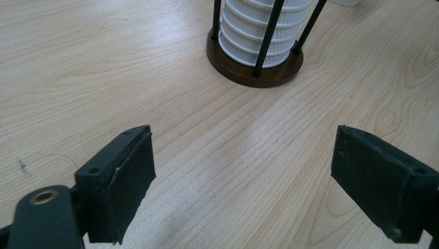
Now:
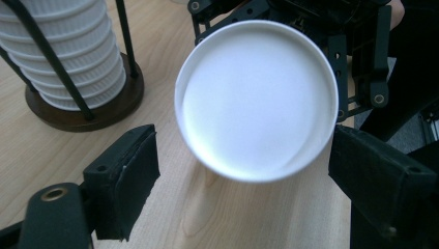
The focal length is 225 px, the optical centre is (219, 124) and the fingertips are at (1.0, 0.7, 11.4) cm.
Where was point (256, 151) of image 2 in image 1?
out of view
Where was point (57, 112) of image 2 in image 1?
[229, 61]
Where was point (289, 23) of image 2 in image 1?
out of view
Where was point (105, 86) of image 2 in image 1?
[280, 50]
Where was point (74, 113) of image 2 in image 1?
[243, 66]
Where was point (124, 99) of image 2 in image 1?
[285, 69]
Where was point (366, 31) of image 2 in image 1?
out of view
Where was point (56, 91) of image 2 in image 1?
[243, 41]
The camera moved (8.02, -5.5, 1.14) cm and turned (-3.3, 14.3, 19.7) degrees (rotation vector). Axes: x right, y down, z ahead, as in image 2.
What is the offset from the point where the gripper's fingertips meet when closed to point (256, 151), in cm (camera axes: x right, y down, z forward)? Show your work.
Match in image 1: out of view, so can't triangulate
Depth by eye ≈ 11.1 cm
Right of the camera = (x - centre x) · depth / focal length = (256 - 219) · 11.1 / 225 = 1.8 cm
Down from the camera = (y - centre y) · depth / focal length = (151 - 124) · 11.1 / 225 = 1.3 cm
From the fingertips = (right, down, depth) - fingertips = (1.8, 1.3, 11.1) - (1.0, 0.7, 11.4) = (0.8, 0.6, -0.3) cm
If I closed now, would that point be between the fingertips? yes
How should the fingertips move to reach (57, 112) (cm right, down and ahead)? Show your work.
Match in image 1: (229, 61)
Lens distortion: small
With the camera's turn undone = (229, 61) rotated by (3.3, -14.3, -19.7) degrees = (147, 55)
Disparity in x = 147 - 57 = 90 px
Pixels from centre = 147 - 219 = -72 px
Depth = (focal length · move right - pixels from centre · move ahead) / disparity = (225 · 8.02 - (-72) · 1.14) / 90 = (1804.5 - (-82.08)) / 90 = 1886.58 / 90 = 21.0 cm
Right of the camera ≈ -15.3 cm
Down from the camera ≈ -1.1 cm
From the fingertips = (right, down, depth) - fingertips = (-15.3, -1.1, 21.0) - (1.0, 0.7, 11.4) = (-16.3, -1.8, 9.6) cm
If I closed now, would that point be between the fingertips? no
